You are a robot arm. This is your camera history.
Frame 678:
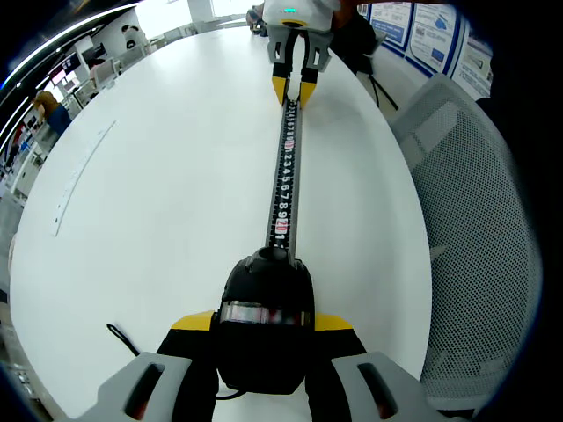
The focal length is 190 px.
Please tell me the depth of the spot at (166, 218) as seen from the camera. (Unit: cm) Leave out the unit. 17
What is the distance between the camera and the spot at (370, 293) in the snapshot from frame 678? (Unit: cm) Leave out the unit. 14
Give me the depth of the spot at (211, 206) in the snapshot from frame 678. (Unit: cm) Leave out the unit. 18
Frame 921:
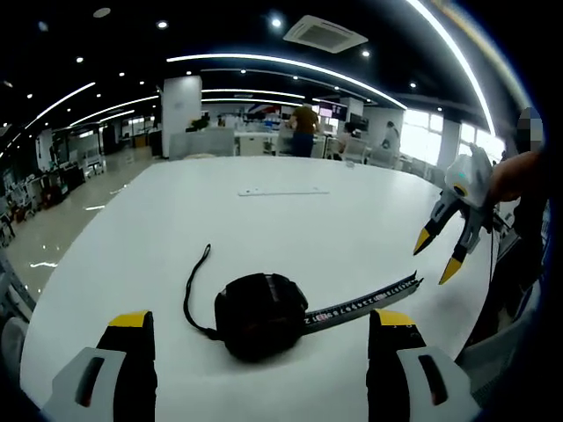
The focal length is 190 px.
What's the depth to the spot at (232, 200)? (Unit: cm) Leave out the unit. 48
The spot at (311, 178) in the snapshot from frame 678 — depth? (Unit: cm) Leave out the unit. 19
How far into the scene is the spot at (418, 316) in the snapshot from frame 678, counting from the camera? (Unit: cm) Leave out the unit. 13
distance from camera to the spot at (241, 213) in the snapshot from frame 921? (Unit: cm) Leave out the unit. 43
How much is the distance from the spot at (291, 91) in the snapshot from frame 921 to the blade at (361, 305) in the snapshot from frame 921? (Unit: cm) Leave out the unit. 703
